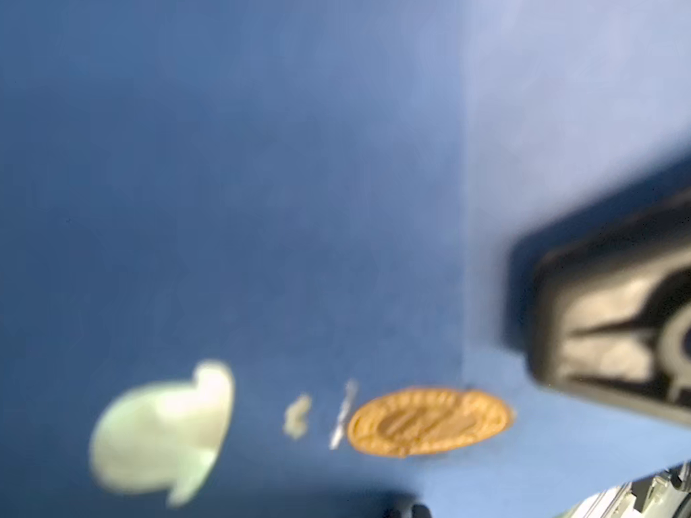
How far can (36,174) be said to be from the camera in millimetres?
47

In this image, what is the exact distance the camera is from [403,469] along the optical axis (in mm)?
88

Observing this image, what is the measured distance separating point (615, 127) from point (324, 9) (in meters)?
0.03

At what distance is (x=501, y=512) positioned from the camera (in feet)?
0.38

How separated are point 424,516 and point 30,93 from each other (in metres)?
0.09

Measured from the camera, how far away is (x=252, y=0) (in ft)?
0.14

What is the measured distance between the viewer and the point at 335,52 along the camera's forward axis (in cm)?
4.3

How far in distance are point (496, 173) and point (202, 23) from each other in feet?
0.10

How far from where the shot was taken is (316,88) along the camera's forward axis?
0.04m

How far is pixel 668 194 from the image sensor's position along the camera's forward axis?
50 millimetres

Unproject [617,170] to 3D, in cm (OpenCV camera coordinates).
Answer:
(3.1, -0.9, 4.8)

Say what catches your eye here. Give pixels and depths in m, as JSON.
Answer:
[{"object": "round gold seal", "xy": [429, 421], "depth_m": 0.083}]

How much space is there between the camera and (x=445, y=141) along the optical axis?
0.05 m

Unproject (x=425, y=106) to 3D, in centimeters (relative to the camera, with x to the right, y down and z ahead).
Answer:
(0.8, -1.4, 4.5)
